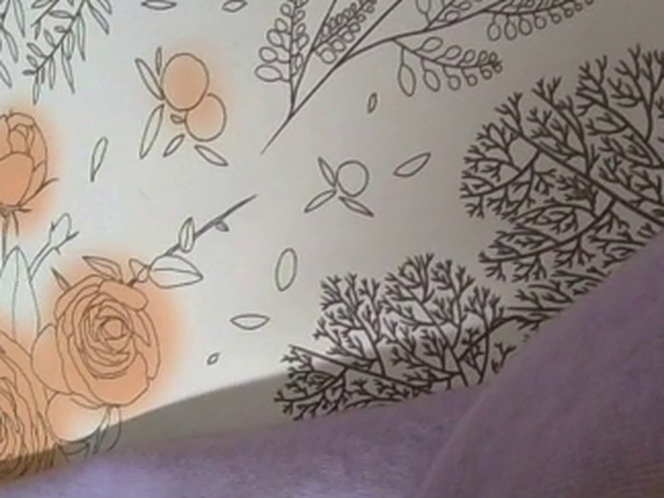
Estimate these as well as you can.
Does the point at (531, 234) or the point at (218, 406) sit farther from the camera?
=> the point at (218, 406)
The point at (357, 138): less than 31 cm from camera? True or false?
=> true
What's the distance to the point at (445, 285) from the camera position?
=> approx. 12.5 cm
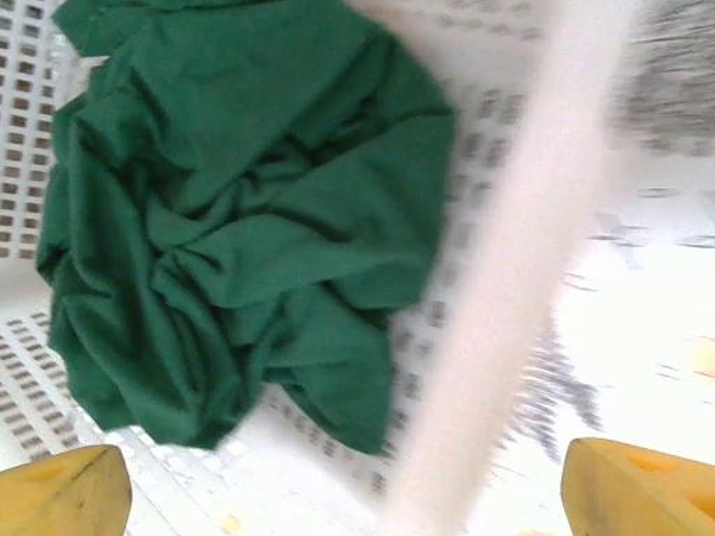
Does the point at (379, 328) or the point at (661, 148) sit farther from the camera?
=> the point at (379, 328)
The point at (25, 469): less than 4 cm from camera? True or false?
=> false
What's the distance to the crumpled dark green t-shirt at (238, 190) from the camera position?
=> approx. 22.8 cm
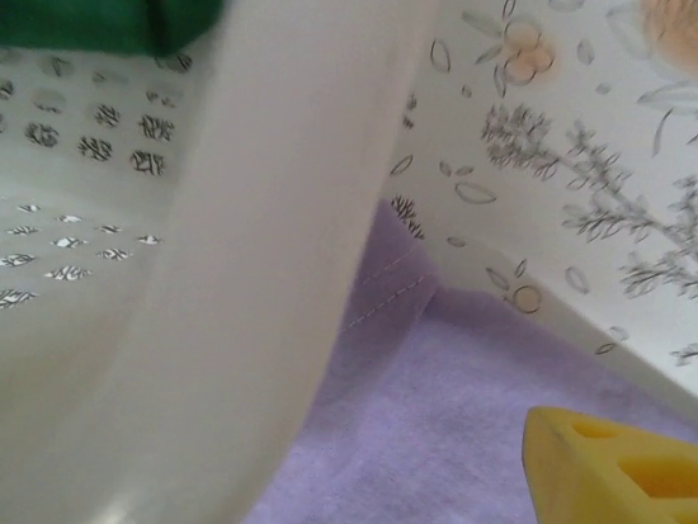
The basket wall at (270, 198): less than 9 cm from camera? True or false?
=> false
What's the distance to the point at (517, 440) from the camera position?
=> approx. 13.3 cm
